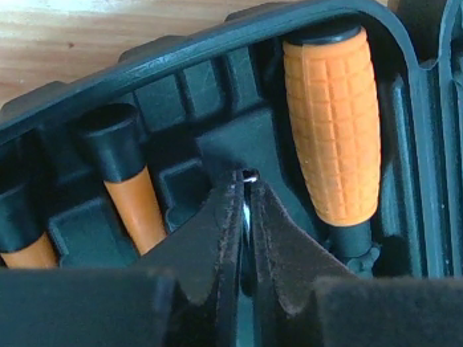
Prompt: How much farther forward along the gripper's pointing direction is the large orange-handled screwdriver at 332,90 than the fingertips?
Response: 14 millimetres

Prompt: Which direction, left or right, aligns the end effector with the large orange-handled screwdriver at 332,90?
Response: right

